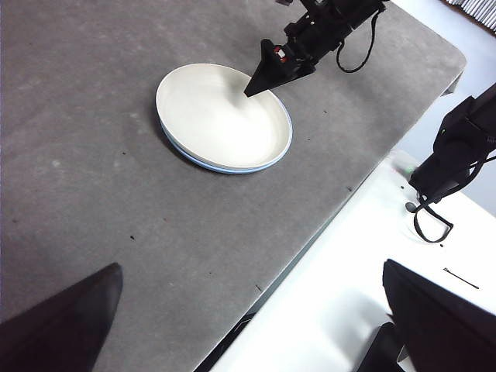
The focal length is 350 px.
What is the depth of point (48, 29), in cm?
55.9
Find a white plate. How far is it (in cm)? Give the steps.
Position in the image: (228, 129)
Opposite edges: (159, 85), (287, 149)
Size in pixels = sqrt((287 - 159)^2 + (149 - 85)^2) = 143 px
True size: about 21.0 cm
Distance from the camera = focal length * true size / size in pixels = 350 * 21.0 / 143 = 51.4 cm
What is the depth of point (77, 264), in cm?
38.1
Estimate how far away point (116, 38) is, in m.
0.590
